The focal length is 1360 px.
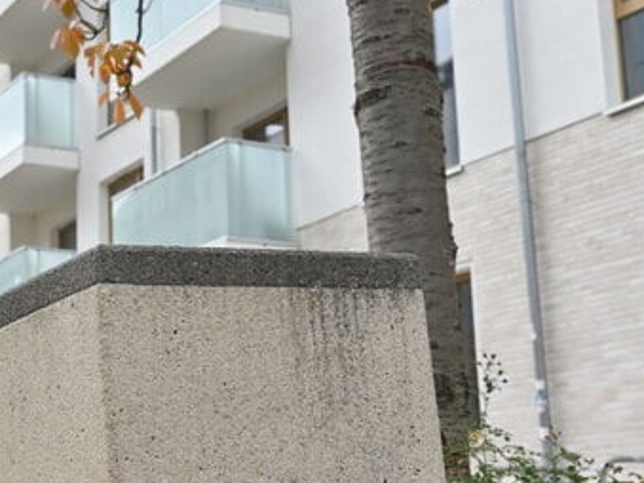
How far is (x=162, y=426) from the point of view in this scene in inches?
90.2

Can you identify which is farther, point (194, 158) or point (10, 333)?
point (194, 158)

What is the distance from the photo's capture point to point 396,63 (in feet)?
14.7

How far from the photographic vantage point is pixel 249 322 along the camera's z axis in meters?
2.41

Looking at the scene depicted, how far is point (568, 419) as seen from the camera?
40.6 feet

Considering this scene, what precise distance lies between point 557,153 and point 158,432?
1087 cm

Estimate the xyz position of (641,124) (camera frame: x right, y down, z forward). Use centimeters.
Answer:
(267, -99, 1215)

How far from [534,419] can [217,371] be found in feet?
34.6

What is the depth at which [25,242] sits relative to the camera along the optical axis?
897 inches

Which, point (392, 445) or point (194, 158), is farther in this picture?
point (194, 158)

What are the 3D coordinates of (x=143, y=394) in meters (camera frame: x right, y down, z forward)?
(-0.30, 0.26, 2.28)

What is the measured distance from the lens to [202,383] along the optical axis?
2.34 m

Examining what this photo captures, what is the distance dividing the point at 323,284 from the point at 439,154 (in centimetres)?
206

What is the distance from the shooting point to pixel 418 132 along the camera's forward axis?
4.46m

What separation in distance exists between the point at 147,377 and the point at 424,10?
101 inches

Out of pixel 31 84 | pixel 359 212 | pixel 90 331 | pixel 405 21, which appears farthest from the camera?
pixel 31 84

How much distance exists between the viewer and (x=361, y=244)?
14655mm

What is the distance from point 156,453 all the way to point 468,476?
6.94ft

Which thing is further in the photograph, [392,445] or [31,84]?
[31,84]

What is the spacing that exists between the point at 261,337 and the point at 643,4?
10.8 m

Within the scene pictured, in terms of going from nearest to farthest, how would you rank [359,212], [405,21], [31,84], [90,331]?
1. [90,331]
2. [405,21]
3. [359,212]
4. [31,84]

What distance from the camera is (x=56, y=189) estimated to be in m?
21.2

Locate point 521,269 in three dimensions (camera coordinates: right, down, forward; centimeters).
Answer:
(180, 25, 1296)
